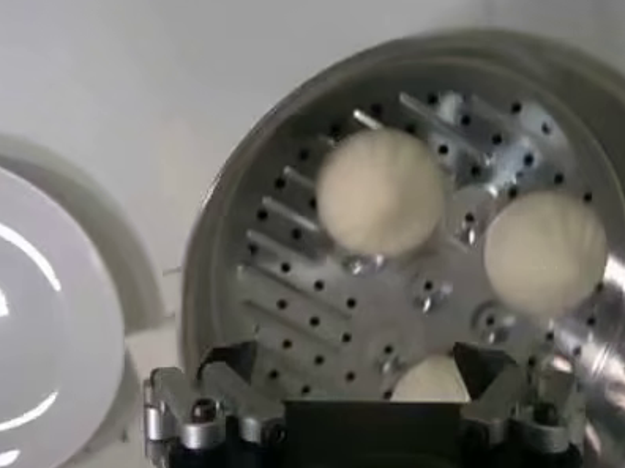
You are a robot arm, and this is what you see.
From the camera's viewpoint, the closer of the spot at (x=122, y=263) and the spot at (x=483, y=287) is the spot at (x=483, y=287).
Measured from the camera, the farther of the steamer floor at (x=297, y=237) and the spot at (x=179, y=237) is the spot at (x=179, y=237).
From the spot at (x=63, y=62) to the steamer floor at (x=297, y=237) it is 10.6 inches.
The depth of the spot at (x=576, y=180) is 13.0 inches.
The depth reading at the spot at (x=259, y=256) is 13.2 inches.
